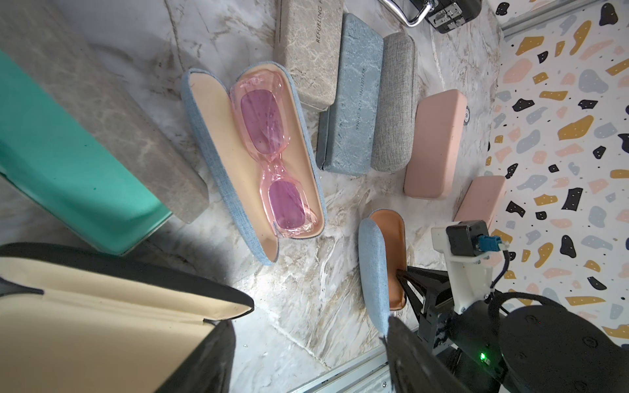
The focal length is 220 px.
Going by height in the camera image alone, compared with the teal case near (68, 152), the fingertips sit lower.
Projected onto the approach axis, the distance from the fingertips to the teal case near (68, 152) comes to 85 millimeters.
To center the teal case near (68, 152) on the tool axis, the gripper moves 163 millimeters left and 50 millimeters up.
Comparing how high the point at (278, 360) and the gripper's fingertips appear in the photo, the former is lower.
